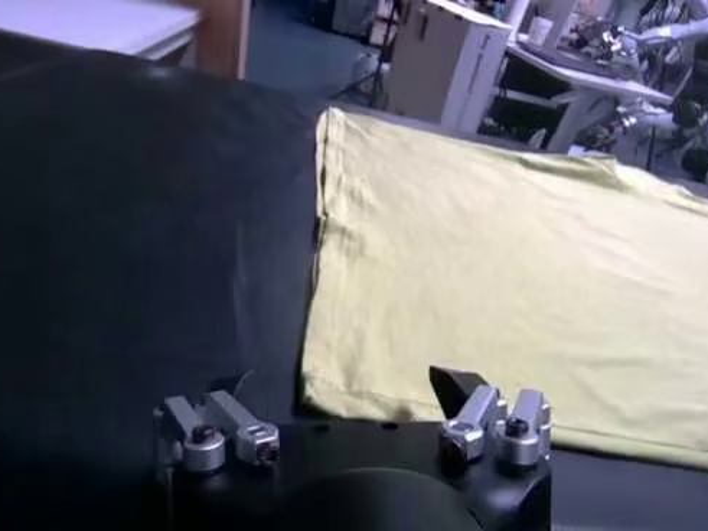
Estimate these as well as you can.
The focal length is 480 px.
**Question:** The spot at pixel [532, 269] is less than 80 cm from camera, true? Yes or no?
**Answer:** Yes.

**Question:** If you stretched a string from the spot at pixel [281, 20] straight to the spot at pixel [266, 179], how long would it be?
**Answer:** 596.6 cm.

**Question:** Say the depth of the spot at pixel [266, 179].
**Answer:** 42.5 cm.

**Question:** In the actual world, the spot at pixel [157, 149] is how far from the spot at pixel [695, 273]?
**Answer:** 51.3 cm.

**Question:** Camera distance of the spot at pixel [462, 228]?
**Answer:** 42.3 cm.

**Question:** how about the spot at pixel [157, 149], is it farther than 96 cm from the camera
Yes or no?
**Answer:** No.

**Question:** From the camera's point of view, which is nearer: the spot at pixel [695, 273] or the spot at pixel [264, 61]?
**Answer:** The spot at pixel [695, 273].

